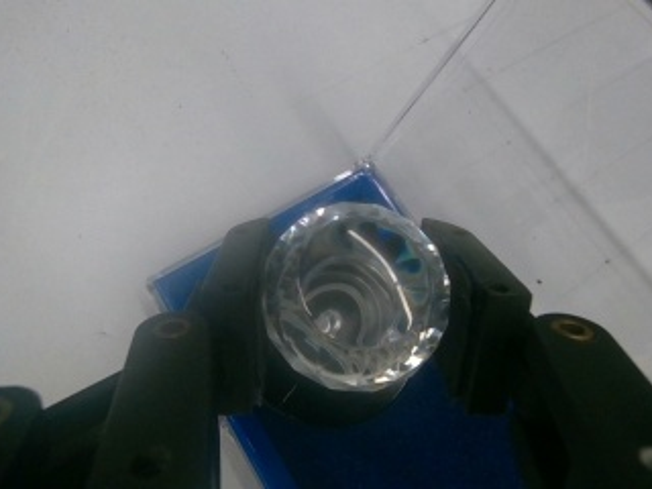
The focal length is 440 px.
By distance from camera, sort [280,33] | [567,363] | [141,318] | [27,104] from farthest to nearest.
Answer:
[280,33]
[27,104]
[141,318]
[567,363]

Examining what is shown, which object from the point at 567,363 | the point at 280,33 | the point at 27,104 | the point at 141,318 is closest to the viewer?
the point at 567,363

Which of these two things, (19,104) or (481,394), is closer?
(481,394)

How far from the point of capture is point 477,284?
79 millimetres

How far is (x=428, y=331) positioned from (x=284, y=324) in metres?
0.027

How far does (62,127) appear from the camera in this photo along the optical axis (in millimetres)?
166

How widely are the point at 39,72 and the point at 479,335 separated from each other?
7.52 inches

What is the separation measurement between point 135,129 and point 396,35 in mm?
120

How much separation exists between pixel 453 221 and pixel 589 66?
0.353 ft

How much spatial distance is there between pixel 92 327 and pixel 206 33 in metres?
0.129

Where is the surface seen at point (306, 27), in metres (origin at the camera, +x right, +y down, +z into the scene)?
(-0.009, -0.096, 0.195)

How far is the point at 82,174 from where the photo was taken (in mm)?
162

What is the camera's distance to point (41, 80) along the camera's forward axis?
0.172m

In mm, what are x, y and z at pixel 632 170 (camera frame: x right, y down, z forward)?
(129, -31, 191)

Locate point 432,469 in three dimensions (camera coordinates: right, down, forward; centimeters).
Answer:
(3.1, 6.6, 13.0)

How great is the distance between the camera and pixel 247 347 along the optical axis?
0.252 ft

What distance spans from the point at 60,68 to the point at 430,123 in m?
0.154

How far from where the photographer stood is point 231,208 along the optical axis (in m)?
0.164

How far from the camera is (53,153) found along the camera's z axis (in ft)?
0.534

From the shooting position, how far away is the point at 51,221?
0.507 ft

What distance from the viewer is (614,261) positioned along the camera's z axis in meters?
0.176

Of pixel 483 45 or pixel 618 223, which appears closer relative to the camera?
pixel 618 223

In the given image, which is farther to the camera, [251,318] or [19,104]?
[19,104]
